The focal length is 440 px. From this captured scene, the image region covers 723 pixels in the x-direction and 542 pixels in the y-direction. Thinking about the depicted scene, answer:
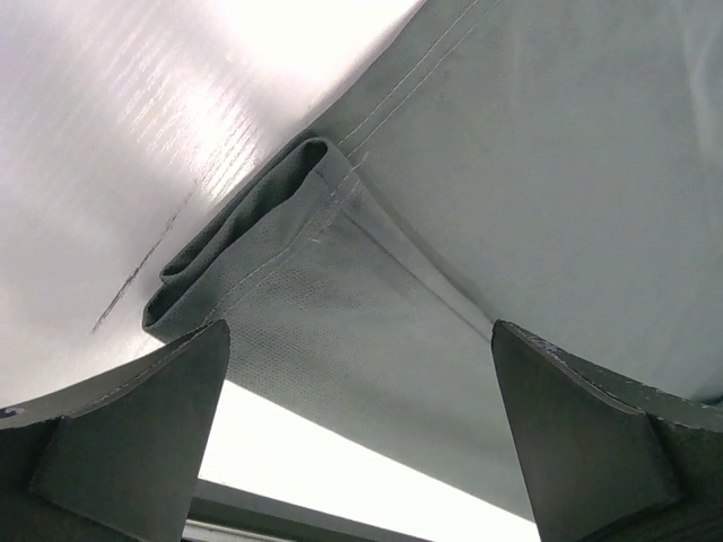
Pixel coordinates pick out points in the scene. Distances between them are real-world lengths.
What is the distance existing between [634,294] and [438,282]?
0.499ft

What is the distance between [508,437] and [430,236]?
0.498 ft

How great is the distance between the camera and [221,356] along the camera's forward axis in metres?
0.141

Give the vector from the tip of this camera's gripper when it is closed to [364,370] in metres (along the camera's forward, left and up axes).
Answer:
(0.051, -0.002, -0.025)

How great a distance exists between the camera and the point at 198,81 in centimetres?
13.3

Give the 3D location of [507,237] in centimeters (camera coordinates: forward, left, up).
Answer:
(21.0, -6.8, 1.9)

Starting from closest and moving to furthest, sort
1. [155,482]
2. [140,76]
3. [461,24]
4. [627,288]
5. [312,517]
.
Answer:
1. [155,482]
2. [140,76]
3. [461,24]
4. [312,517]
5. [627,288]

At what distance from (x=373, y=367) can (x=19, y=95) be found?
0.514ft

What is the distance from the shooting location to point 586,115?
0.204 m

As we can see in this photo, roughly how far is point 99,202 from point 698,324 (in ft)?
1.257

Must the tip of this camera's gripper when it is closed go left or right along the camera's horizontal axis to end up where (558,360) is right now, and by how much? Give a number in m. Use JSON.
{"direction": "right", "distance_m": 0.047}

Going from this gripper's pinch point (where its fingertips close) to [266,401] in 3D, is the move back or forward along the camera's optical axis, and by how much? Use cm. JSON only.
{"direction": "forward", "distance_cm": 3.7}

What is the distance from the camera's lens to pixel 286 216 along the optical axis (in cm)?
15.4

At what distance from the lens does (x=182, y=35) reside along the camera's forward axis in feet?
0.417

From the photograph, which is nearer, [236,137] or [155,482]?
[155,482]

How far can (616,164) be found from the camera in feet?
0.734

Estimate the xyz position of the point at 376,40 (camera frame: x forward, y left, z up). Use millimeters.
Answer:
(150, -4, 81)

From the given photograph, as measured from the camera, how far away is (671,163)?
0.243 m

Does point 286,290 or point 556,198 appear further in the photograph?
point 556,198

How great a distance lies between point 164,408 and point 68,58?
97mm

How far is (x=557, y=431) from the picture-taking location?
9.8cm

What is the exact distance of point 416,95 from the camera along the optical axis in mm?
164

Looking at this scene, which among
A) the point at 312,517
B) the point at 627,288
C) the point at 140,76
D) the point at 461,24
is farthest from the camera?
the point at 627,288

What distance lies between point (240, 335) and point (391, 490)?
0.139 m

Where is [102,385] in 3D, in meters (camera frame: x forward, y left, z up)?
(0.089, 0.053, -0.022)

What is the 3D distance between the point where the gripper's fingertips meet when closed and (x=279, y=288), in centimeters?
3.7

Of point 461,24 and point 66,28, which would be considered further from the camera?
point 461,24
